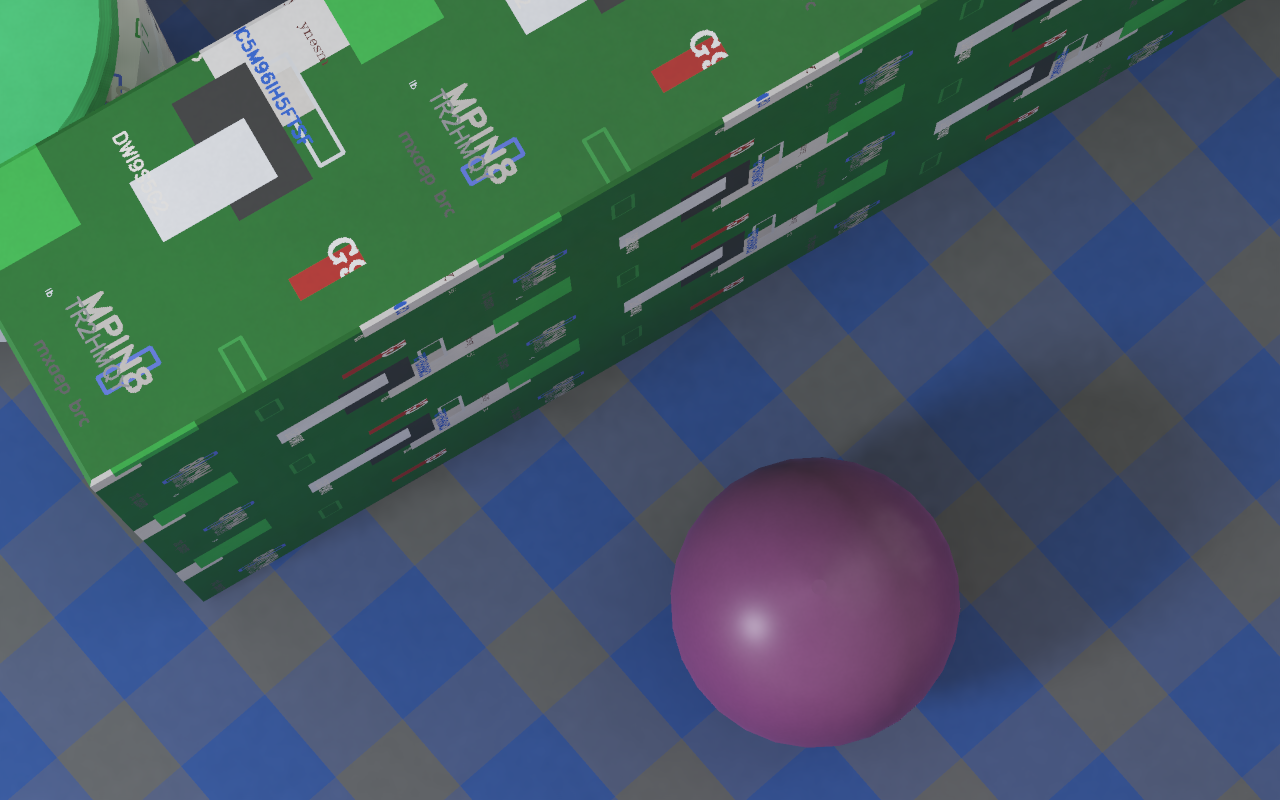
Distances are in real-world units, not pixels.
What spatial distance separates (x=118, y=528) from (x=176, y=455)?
172mm

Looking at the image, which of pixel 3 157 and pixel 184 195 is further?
pixel 3 157

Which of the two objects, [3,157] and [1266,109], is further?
[1266,109]

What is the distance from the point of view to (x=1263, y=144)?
0.96 m

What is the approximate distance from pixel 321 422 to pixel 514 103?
0.08 meters

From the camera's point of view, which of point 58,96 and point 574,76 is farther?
point 58,96

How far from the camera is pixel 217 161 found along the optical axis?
0.77m

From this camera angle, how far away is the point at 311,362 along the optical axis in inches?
30.33

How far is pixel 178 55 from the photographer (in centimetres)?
96.4

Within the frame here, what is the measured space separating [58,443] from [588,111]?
0.716 feet

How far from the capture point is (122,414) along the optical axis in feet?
2.52

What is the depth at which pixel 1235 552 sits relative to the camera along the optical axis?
948 millimetres

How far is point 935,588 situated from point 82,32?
0.20 metres

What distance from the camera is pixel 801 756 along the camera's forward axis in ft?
3.09

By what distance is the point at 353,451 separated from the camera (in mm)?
876

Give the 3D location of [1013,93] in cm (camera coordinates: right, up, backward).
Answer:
(7.3, 6.0, -91.0)

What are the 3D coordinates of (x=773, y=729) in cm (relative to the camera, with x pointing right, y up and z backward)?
(2.6, -6.4, -90.6)
